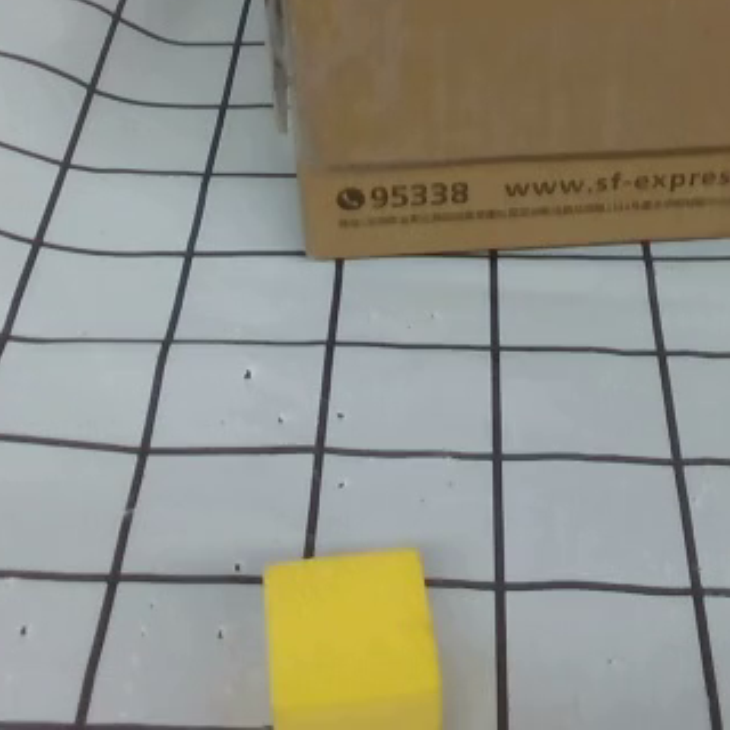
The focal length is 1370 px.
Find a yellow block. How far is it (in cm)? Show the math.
Position in the image: (350, 639)
Endpoints: (265, 648), (436, 638)
Size in pixels = √((436 − 265)² + (648 − 638)²) = 171 px
Physical size ≈ 3.6 cm
Depth = focal length × physical size / size in pixels = 1370 × 3.6 / 171 = 28.8 cm
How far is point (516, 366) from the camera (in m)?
0.395
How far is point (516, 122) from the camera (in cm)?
40.0
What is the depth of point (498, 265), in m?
0.428
